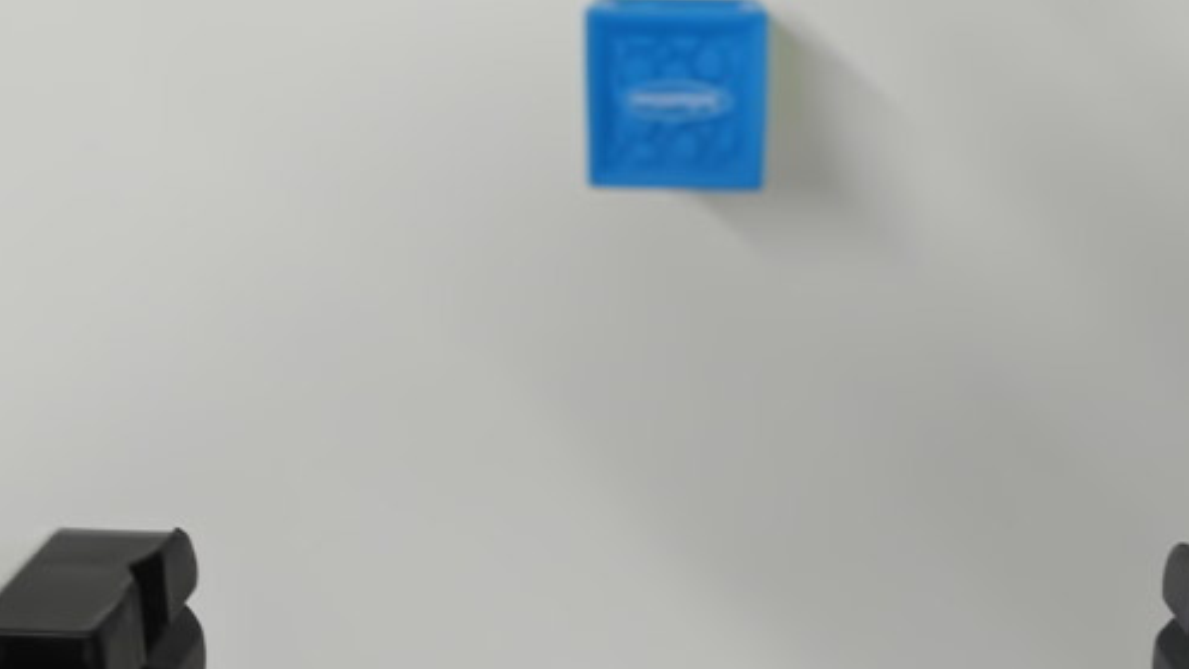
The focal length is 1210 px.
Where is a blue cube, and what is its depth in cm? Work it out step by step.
Pixel: (677, 65)
Opposite edges: (589, 90), (766, 94)
Apparent size = sqrt((766 - 589)^2 + (94 - 90)^2) = 177 px
Actual size: about 5.2 cm
Distance = focal length * actual size / apparent size = 1210 * 5.2 / 177 = 35.5 cm
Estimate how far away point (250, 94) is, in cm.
46.0
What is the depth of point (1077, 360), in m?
0.490
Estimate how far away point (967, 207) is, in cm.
47.3
